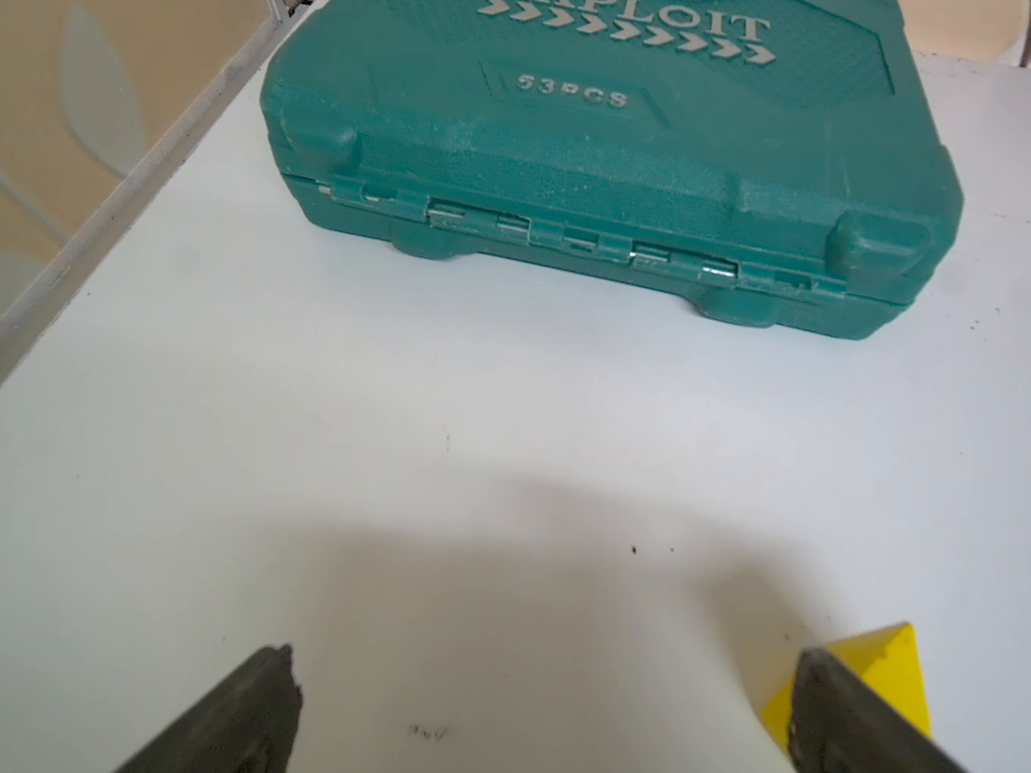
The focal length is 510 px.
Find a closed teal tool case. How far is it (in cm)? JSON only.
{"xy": [604, 132], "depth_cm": 16.8}
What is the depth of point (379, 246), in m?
0.21
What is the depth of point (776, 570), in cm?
15.3
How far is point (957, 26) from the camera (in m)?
0.35
